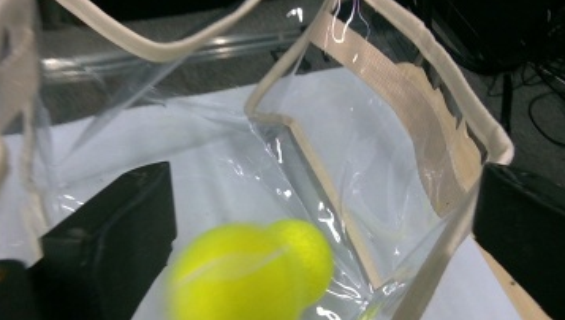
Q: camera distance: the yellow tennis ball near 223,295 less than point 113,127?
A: Yes
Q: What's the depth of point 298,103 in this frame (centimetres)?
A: 37.9cm
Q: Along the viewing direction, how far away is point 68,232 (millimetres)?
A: 61mm
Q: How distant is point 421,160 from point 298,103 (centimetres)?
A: 19.2cm
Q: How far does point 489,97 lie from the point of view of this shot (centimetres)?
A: 133.5cm
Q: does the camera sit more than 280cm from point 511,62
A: No
